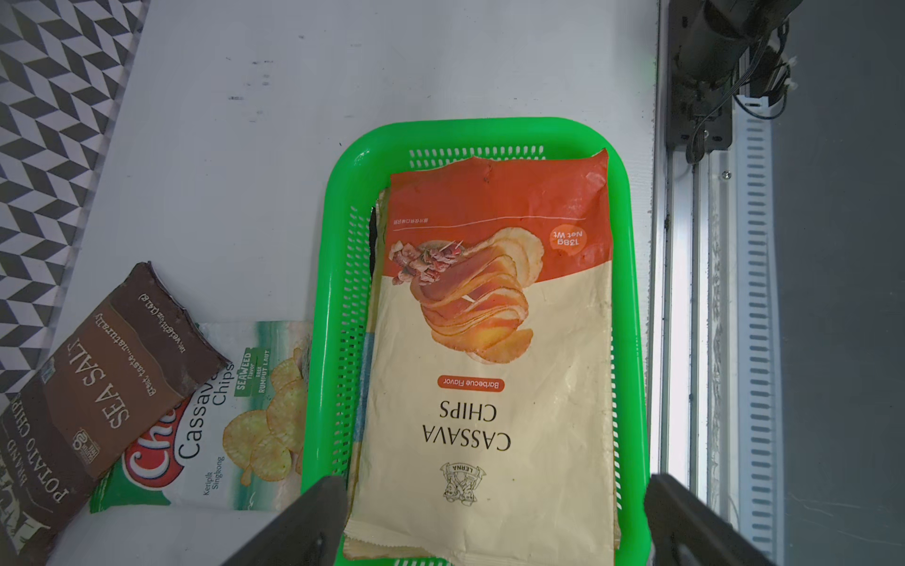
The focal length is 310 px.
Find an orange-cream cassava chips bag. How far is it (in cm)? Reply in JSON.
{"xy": [485, 462], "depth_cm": 25.0}
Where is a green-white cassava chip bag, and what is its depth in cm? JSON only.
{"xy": [218, 456], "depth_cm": 34.4}
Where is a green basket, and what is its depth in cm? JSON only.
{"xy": [413, 146], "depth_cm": 30.2}
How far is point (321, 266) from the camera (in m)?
0.278
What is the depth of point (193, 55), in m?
0.439
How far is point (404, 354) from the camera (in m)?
0.272
